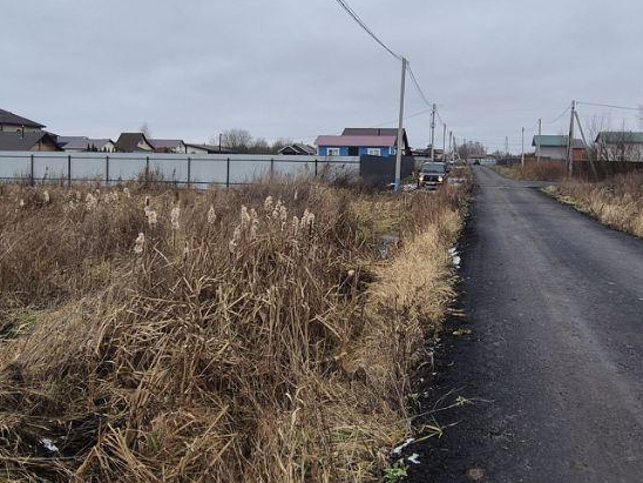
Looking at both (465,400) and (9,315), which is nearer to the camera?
(465,400)

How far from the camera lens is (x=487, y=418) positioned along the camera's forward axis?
3.57 metres

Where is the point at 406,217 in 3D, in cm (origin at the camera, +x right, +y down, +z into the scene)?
(217, -66, 1253)

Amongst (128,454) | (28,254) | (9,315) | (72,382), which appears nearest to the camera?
(128,454)

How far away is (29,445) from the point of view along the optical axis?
125 inches

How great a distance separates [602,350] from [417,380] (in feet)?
6.25

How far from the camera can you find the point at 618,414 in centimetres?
355

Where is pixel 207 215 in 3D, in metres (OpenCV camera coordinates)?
(-1.35, -0.38, 6.59)

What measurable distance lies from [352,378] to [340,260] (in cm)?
280

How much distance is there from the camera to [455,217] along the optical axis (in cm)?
1361

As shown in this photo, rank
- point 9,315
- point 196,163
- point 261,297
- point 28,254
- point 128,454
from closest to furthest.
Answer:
point 128,454 → point 261,297 → point 9,315 → point 28,254 → point 196,163

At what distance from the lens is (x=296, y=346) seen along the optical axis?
4.31m

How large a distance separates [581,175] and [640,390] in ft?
95.8

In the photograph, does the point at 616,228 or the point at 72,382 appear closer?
the point at 72,382

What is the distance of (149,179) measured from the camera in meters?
19.0

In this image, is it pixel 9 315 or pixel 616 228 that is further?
pixel 616 228

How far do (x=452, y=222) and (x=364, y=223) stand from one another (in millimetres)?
2632

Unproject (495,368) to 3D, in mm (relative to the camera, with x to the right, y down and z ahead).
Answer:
(1506, 1032, 4409)

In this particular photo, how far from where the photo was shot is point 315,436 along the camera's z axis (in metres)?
3.18

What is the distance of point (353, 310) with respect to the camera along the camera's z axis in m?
5.53

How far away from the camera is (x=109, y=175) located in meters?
26.0

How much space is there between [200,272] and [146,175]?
49.9ft

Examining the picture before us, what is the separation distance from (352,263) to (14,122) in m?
71.3
